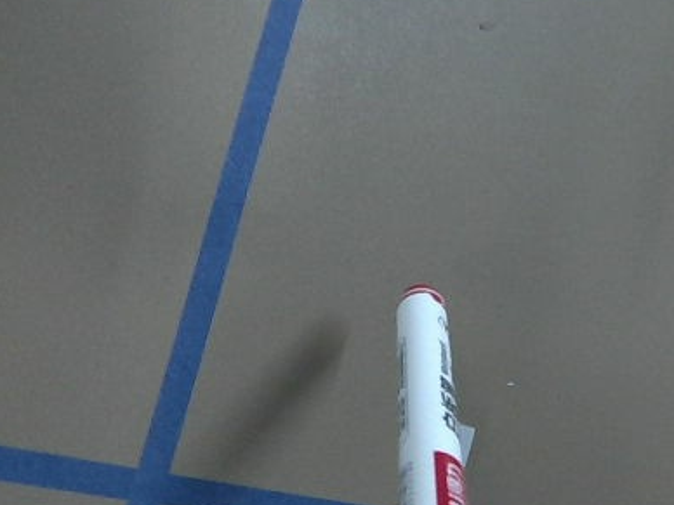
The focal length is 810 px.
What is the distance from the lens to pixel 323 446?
0.913 ft

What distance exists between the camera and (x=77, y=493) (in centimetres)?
24.7

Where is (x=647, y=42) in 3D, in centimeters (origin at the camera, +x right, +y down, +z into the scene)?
(13.0, -8.8, 33.1)

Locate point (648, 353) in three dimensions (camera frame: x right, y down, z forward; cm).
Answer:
(13.3, 4.3, 33.7)

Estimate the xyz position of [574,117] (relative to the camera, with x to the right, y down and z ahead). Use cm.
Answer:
(9.5, -5.4, 31.8)

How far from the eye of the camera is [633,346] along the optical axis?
333mm

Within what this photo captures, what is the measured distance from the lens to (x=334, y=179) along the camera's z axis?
0.278 metres

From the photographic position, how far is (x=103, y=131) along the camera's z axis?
0.247m

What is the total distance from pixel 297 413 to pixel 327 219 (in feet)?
0.220

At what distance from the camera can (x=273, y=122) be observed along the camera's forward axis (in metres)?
0.269

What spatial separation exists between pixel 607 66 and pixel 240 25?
153 mm

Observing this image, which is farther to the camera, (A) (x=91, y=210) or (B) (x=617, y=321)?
(B) (x=617, y=321)

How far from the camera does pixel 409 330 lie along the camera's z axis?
23.1 centimetres

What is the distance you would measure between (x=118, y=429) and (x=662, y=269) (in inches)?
9.01

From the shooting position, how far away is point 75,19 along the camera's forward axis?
9.59 inches

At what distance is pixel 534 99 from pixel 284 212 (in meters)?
0.112

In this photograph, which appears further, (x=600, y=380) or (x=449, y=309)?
(x=600, y=380)

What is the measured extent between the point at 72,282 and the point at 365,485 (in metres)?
0.122

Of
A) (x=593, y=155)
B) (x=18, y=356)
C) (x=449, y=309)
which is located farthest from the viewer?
(x=593, y=155)

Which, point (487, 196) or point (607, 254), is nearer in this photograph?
point (487, 196)

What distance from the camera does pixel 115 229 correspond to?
0.819 feet

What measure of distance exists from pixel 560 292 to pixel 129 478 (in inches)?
6.87

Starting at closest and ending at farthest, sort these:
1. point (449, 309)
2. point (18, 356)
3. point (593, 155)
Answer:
point (18, 356) → point (449, 309) → point (593, 155)
